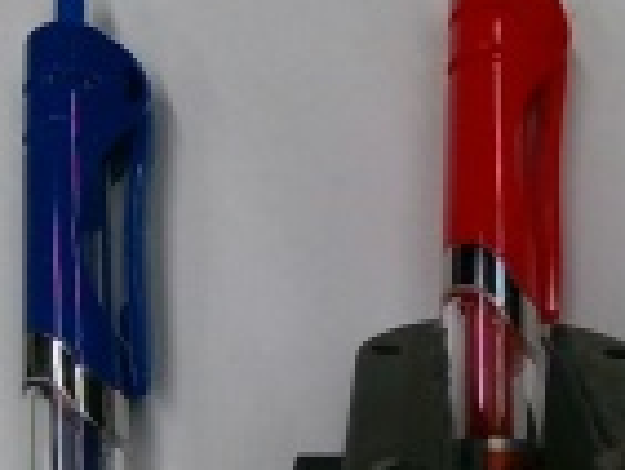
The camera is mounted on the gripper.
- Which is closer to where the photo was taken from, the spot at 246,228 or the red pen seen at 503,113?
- The red pen seen at 503,113.
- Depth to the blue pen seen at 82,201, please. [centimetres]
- Roughly 11.9 centimetres.
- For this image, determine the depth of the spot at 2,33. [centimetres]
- Roughly 14.5 centimetres.
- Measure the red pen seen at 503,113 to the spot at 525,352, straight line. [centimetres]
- Roughly 2.6 centimetres.
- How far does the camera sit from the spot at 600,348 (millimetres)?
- Roughly 86 millimetres.
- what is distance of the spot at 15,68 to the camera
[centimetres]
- Roughly 14.2 centimetres.
